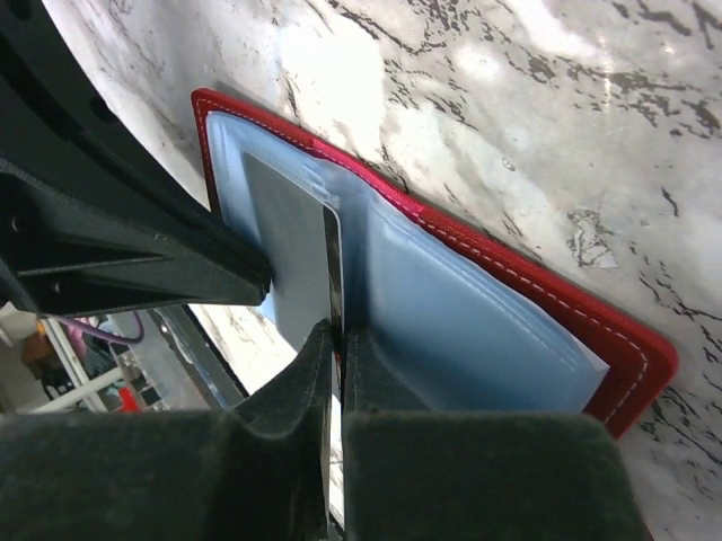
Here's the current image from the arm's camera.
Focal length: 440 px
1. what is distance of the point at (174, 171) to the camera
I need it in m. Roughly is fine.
About 0.23 m.
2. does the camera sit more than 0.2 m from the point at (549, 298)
nope
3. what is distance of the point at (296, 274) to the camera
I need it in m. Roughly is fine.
I'd estimate 0.15 m.
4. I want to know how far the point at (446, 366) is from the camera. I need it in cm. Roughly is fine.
Its depth is about 11 cm.
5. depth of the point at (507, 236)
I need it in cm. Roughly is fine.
About 9 cm from the camera.
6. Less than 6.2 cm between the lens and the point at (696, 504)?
nope
